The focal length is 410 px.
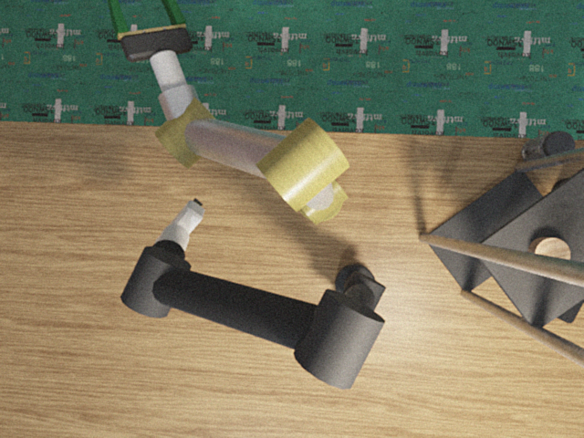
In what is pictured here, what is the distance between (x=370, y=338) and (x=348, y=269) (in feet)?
1.68

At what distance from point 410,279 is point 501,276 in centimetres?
31.9

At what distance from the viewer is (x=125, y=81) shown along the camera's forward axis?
1.90 m

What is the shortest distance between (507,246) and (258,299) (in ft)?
1.33

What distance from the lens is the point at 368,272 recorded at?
908mm

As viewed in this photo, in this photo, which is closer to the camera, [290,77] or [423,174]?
[423,174]

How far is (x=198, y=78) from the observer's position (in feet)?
6.17

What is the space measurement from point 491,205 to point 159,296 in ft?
2.42

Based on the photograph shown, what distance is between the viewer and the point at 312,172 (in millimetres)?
483

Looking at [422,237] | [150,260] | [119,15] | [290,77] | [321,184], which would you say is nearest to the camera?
[321,184]

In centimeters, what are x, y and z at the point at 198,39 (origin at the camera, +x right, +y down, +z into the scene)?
(-43.0, -82.5, 187.8)

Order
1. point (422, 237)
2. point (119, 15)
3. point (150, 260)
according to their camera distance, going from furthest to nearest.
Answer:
point (422, 237), point (119, 15), point (150, 260)

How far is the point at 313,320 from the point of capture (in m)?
0.42

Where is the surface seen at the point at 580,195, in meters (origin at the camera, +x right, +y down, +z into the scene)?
(0.437, -0.035, 0.617)

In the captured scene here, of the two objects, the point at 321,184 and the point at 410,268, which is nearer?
the point at 321,184

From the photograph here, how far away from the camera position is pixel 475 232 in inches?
35.96

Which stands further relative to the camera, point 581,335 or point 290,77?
point 290,77

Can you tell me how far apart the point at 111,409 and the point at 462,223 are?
93.6cm

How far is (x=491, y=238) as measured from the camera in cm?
62.7

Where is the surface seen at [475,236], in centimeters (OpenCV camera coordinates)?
(41.2, 4.0, 91.4)

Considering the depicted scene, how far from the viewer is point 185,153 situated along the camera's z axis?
2.144 feet

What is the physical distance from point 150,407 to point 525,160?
1.04 metres

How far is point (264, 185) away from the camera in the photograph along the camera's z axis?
0.96m
